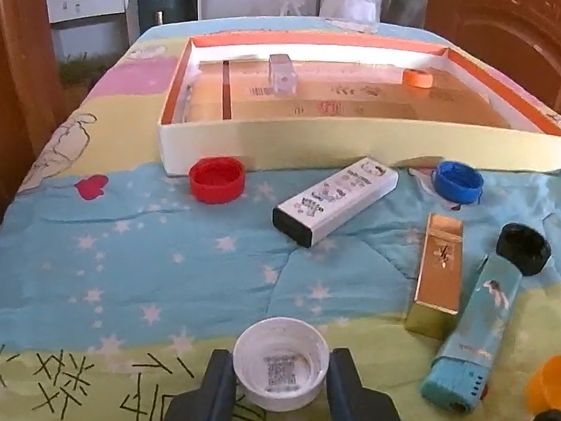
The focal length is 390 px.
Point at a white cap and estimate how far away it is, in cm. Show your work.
Location: (281, 356)
Edges: (280, 317), (280, 411)
Span in pixels = 411 − 317 = 94 px
True span ≈ 3.0 cm
Depth = focal length × true span / span in pixels = 390 × 3.0 / 94 = 12.4 cm
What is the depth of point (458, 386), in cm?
11.9
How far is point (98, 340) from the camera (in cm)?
13.6
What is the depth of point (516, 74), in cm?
69.1
